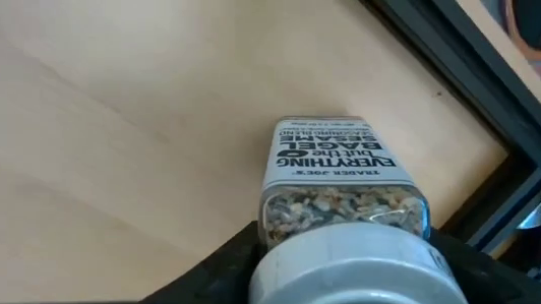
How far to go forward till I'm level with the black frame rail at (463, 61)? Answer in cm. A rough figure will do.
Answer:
Roughly 5 centimeters.
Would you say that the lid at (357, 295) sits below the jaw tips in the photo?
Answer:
Yes.
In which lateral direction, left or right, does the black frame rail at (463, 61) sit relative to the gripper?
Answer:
Confirmed: right.
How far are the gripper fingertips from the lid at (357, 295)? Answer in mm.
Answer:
Looks like 49 millimeters.
